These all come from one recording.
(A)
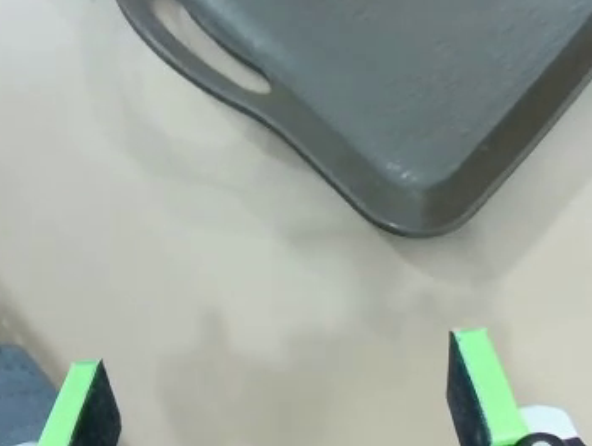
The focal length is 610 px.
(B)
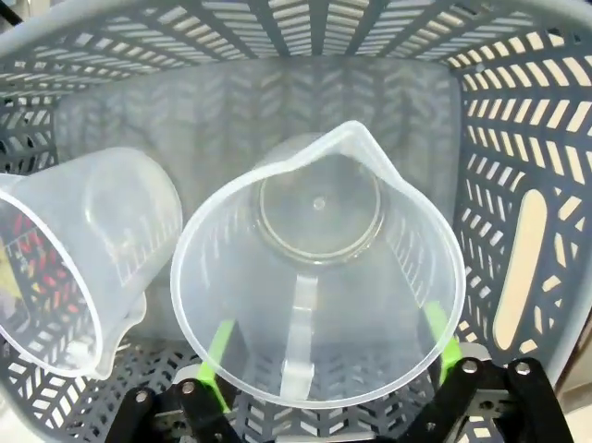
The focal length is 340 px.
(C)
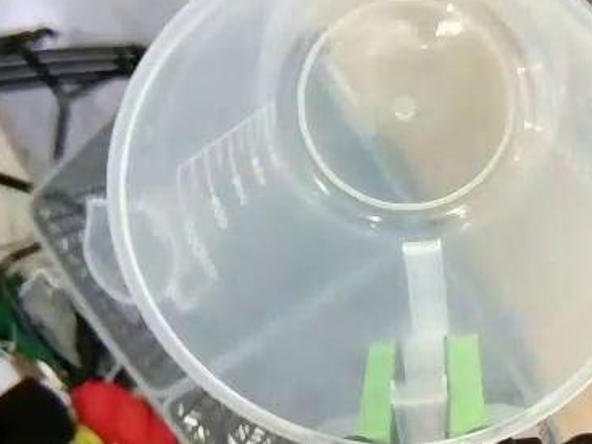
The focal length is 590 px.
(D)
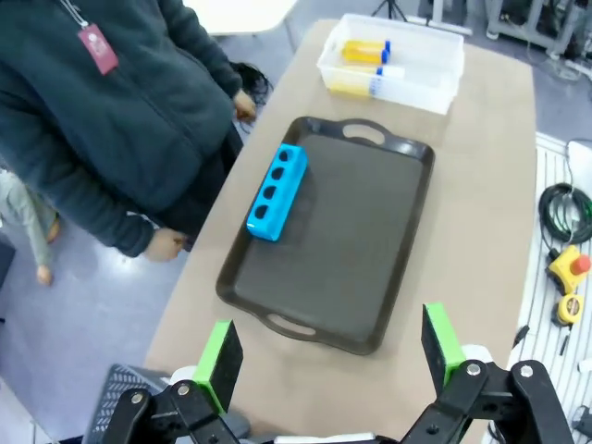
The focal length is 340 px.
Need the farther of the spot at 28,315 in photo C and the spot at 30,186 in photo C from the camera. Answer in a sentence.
For the spot at 28,315 in photo C versus the spot at 30,186 in photo C, the deeper object is the spot at 28,315 in photo C.
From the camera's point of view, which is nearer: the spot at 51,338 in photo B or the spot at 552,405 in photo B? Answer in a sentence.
Checking the spot at 51,338 in photo B against the spot at 552,405 in photo B, the one with less depth is the spot at 552,405 in photo B.
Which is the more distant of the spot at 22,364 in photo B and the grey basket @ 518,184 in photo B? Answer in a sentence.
Of the two, the spot at 22,364 in photo B and the grey basket @ 518,184 in photo B, the farther is the spot at 22,364 in photo B.
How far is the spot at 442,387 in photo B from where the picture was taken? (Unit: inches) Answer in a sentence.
Relative to the camera, the spot at 442,387 in photo B sits at a depth of 3 inches.
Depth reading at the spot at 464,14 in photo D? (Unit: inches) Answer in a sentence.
The distance between the lens and the spot at 464,14 in photo D is 74 inches.
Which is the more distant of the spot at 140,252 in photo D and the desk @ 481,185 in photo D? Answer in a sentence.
Looking at the spot at 140,252 in photo D and the desk @ 481,185 in photo D, the one further back is the spot at 140,252 in photo D.
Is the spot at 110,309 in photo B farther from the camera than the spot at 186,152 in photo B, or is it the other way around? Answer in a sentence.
Looking at the spot at 110,309 in photo B and the spot at 186,152 in photo B, the one further back is the spot at 186,152 in photo B.
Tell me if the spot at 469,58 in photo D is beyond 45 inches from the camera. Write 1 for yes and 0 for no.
0
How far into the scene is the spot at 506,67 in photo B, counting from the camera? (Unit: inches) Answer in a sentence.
Looking through the camera, the spot at 506,67 in photo B is about 5 inches away.
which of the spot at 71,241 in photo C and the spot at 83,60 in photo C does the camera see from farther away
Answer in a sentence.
In terms of distance to the camera, between the spot at 71,241 in photo C and the spot at 83,60 in photo C the larger belongs to the spot at 83,60 in photo C.
